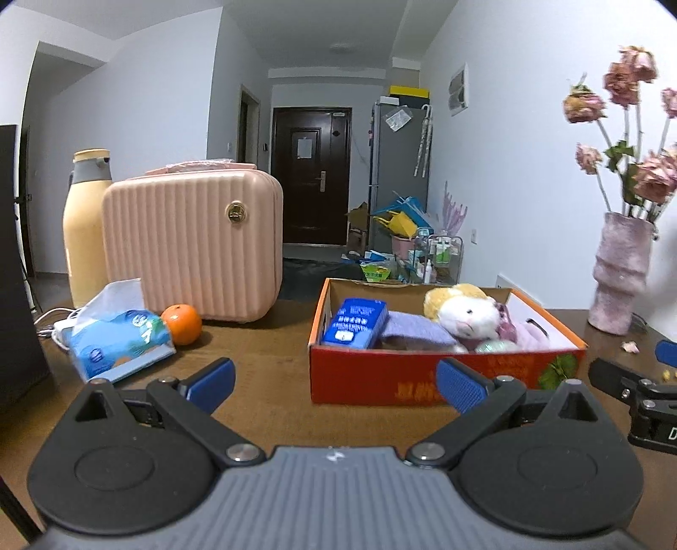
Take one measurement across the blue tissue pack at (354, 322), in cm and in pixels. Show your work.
Actual span ≈ 6.2 cm
Edge pixels: (331, 319), (385, 327)
Span in the image = √((385 - 331)² + (327 - 319)²) = 55 px
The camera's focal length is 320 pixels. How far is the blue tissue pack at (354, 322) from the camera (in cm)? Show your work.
Distance from the camera = focal length · actual span / span in the image = 320 · 6.2 / 55 = 36.1 cm
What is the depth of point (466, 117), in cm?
180.4
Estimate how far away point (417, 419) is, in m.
0.294
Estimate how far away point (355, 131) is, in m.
4.300
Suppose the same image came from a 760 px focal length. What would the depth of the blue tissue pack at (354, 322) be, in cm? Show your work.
Distance from the camera = focal length · actual span / span in the image = 760 · 6.2 / 55 = 85.7 cm
